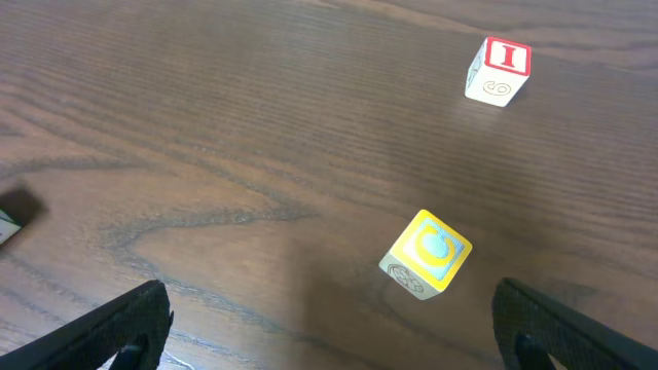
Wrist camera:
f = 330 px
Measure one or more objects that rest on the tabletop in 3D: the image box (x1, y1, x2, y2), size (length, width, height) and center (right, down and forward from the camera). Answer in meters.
yellow letter block: [379, 210, 472, 300], [0.032, 0.030, 0.030], [0.046, 0.038, 0.170] m

